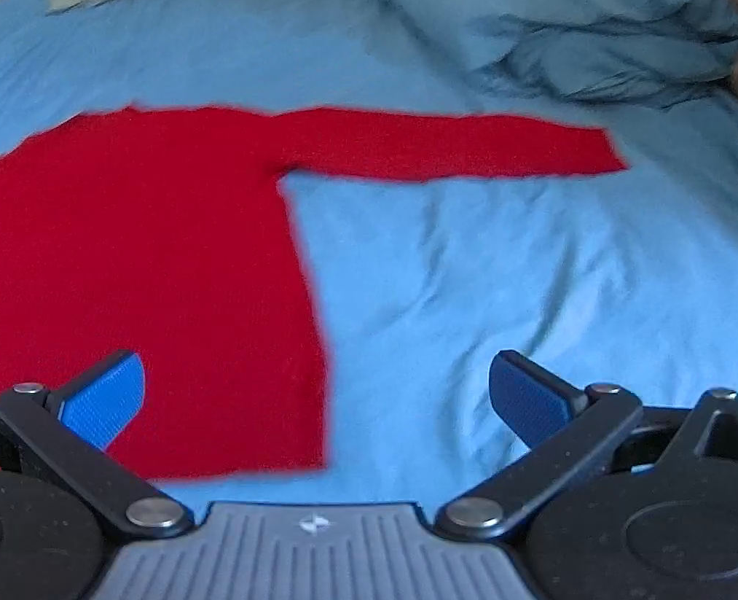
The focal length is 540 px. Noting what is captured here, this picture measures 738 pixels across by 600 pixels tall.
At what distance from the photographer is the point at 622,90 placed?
67.4 cm

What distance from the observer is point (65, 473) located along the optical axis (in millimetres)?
64

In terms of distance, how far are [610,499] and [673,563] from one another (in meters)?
0.014

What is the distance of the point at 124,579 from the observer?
0.048m

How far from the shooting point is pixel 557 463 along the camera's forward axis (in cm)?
7.3

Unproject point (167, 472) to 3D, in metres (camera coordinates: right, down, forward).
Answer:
(-0.121, 0.108, 0.307)

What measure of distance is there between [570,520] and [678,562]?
1.5 cm

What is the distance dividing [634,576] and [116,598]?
2.17 inches

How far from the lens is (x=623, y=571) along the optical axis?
0.051 m

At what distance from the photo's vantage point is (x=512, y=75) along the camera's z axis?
0.709m

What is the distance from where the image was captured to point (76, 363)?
358 millimetres

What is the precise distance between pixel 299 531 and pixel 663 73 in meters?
0.818

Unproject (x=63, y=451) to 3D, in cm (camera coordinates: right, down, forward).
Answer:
(-4.5, 2.4, 6.9)

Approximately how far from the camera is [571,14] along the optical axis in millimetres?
636

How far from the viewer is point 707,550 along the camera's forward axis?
51mm

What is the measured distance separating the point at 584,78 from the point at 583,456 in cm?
73.0

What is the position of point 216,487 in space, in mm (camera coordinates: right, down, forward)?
(-88, 114, 303)
